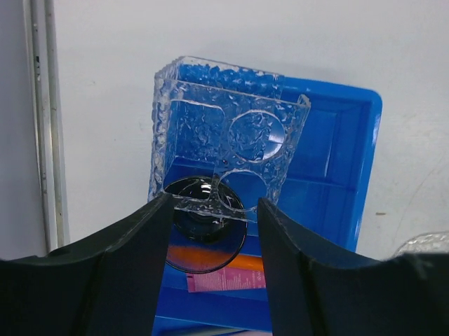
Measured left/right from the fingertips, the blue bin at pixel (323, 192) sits 12 cm right.
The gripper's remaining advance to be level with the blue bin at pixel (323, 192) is 11 cm.
